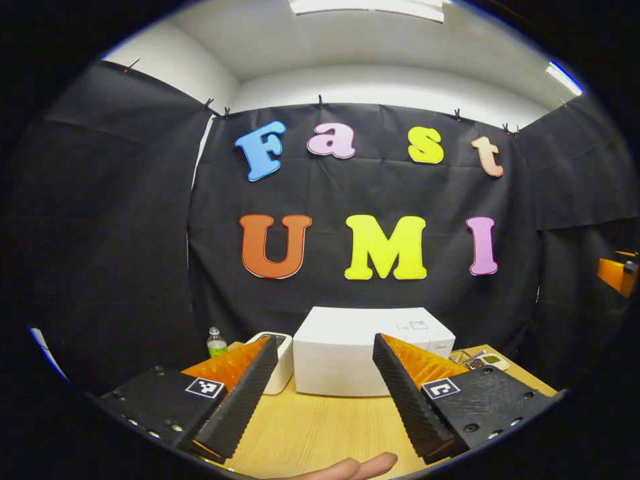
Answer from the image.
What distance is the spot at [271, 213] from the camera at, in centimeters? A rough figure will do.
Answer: The spot at [271, 213] sits about 89 cm away.
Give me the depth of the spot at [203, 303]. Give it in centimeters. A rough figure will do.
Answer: Somewhere near 88 cm.
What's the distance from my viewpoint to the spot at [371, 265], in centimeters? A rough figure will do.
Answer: Somewhere near 83 cm.
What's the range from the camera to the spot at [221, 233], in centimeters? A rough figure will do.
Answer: 88 cm, roughly.
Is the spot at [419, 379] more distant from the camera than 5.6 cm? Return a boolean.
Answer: True
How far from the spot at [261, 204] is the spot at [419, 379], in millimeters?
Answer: I'd say 917 mm.
